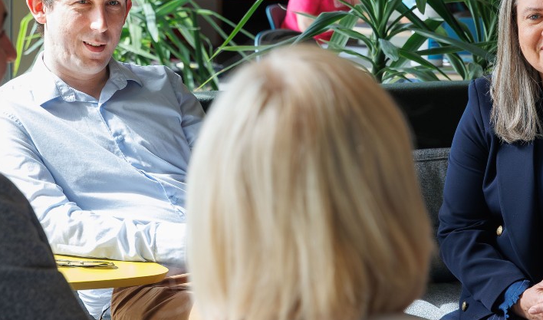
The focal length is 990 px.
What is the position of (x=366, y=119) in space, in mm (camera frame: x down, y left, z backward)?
(-37, -87, -906)

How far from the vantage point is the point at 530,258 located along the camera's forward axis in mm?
2212

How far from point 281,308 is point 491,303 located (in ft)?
4.60

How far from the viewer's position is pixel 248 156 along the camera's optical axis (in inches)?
35.0

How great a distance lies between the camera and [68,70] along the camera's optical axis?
2399 mm

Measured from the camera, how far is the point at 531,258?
87.1 inches

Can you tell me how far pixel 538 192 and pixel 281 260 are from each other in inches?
57.5

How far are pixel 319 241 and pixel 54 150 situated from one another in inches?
60.0

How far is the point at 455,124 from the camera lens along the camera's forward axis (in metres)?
3.19

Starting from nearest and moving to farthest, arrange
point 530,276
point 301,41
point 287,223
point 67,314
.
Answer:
point 287,223
point 67,314
point 530,276
point 301,41

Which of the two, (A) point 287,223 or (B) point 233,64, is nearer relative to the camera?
(A) point 287,223

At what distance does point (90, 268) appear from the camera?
1799 mm

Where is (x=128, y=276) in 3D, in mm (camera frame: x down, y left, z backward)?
(202, 248, -1731)

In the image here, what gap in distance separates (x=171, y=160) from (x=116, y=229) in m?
0.41

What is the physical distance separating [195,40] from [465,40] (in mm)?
1091

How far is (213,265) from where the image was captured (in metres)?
0.93

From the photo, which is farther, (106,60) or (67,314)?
(106,60)

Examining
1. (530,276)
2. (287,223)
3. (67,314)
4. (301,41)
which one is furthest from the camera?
(301,41)

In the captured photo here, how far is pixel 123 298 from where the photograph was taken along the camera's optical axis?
2285mm

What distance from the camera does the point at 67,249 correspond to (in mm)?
2076

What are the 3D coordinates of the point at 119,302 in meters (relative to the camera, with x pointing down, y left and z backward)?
(0.33, 0.35, -2.28)

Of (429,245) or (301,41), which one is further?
(301,41)

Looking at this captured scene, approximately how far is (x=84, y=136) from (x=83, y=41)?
23 cm
